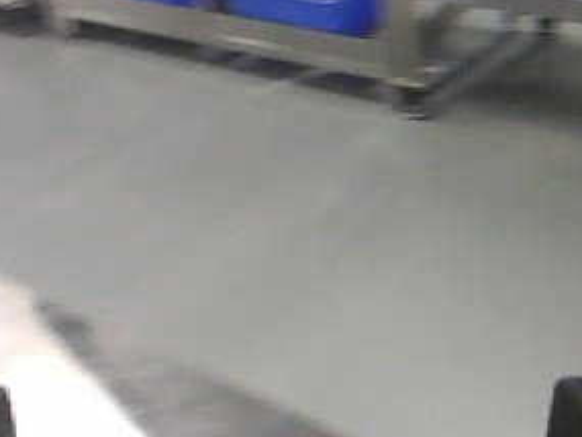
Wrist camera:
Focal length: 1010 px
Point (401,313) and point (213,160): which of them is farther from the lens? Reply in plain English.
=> I'd go with point (213,160).
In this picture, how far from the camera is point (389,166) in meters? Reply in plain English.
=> 2.36 meters, roughly.
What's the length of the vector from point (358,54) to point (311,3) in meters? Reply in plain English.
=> The distance is about 0.19 meters.
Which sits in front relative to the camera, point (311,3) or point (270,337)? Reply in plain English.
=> That would be point (270,337).
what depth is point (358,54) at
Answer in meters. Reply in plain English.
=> Looks like 2.61 meters.
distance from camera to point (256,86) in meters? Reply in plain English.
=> It's 2.86 meters away.
